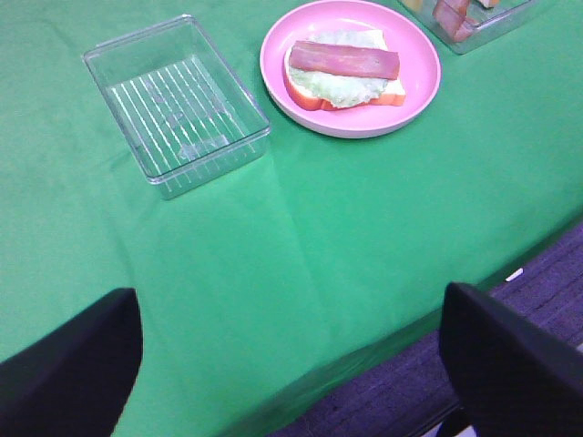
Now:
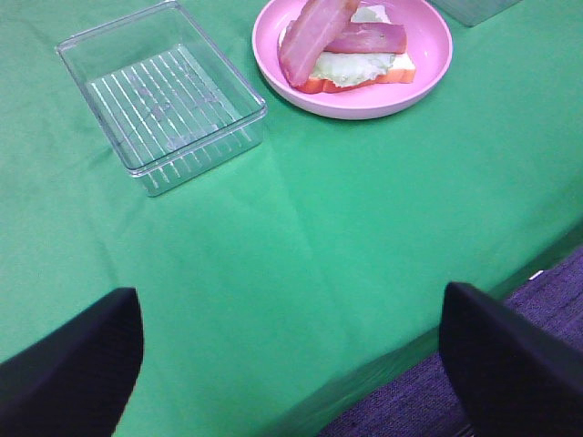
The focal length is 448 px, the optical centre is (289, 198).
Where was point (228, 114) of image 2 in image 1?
[236, 127]
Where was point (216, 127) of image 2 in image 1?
[225, 139]
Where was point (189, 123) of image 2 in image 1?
[201, 132]
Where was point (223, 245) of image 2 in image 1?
[227, 246]
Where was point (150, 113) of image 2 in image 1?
[165, 120]
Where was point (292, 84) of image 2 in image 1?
[294, 101]
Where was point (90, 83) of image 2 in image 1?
[111, 88]
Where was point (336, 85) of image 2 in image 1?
[333, 105]
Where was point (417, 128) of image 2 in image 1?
[404, 148]
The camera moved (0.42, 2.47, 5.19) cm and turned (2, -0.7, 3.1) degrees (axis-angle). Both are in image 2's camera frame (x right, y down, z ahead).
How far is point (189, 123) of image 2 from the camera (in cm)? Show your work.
Match in image 1: (201, 132)
Lens distortion: small
With the camera's turn undone = (201, 132) rotated by (-2, 0.7, -3.1) degrees = (204, 153)
Disparity in y = 153 - 123 = 30 px
Pixels from centre = 153 - 198 = -45 px
Depth = (focal length * move down - pixels from centre * move ahead) / disparity = (448 * 2.47 - (-45) * 5.19) / 30 = (1106.56 - (-233.55)) / 30 = 1340.11 / 30 = 44.7 cm
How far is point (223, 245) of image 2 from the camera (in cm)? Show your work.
Match in image 1: (227, 246)
Lens distortion: small
With the camera's turn undone = (227, 246) rotated by (-2, 0.7, -3.1) degrees = (235, 265)
Disparity in y = 265 - 245 = 20 px
Pixels from centre = 265 - 198 = 67 px
Depth = (focal length * move down - pixels from centre * move ahead) / disparity = (448 * 2.47 - 67 * 5.19) / 20 = (1106.56 - 347.73) / 20 = 758.83 / 20 = 37.9 cm
